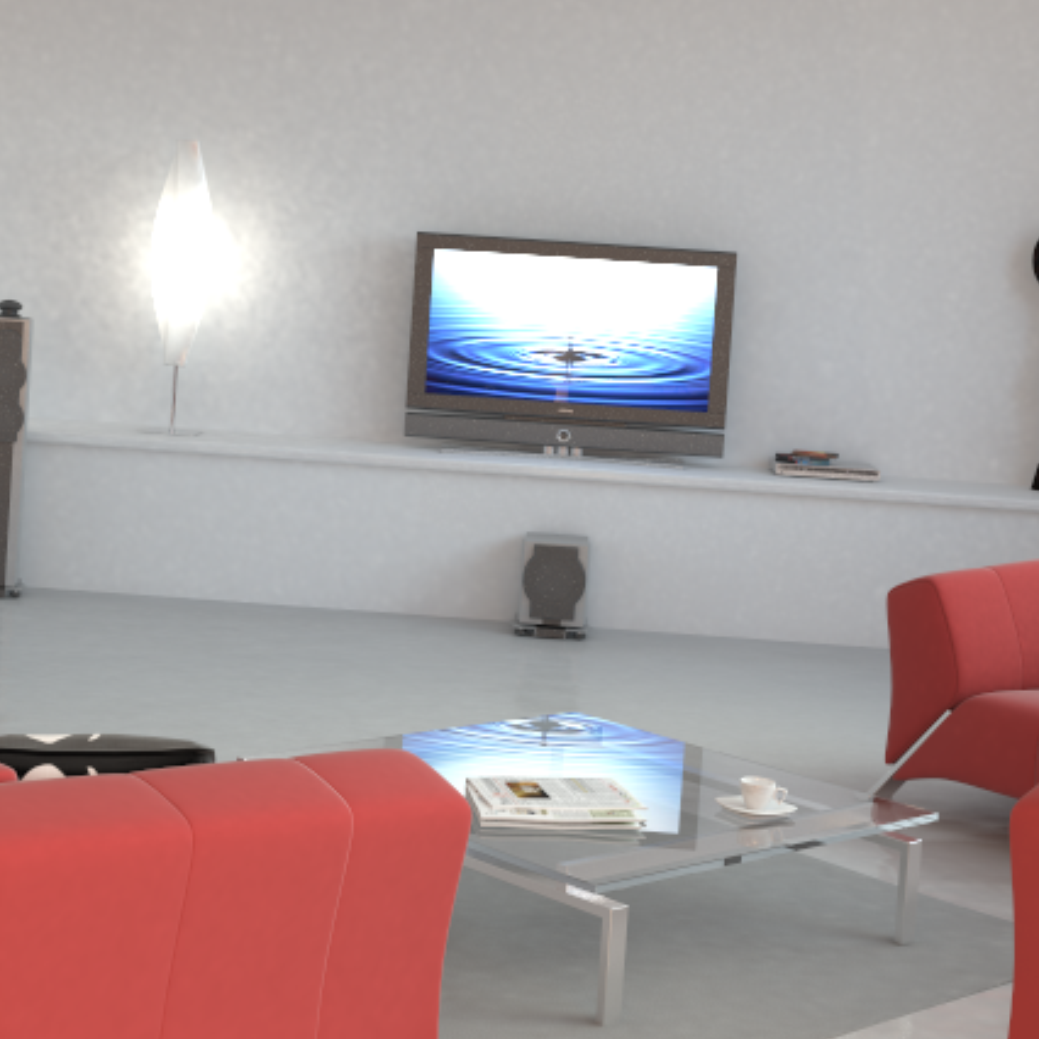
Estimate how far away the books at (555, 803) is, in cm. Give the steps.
Endpoints: (471, 805), (643, 805)
True span ≈ 37.2 cm
Span in pixels = 643 - 471 = 172 px
Focal length ≈ 2160 px
Depth = focal length · true span / span in pixels = 2160 · 37.2 / 172 = 467.2 cm
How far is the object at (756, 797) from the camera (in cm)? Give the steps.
Endpoints: (718, 804), (796, 805)
True span ≈ 17.2 cm
Span in pixels = √((796 - 718)² + (805 - 804)²) = 78 px
Depth = focal length · true span / span in pixels = 2160 · 17.2 / 78 = 476.3 cm
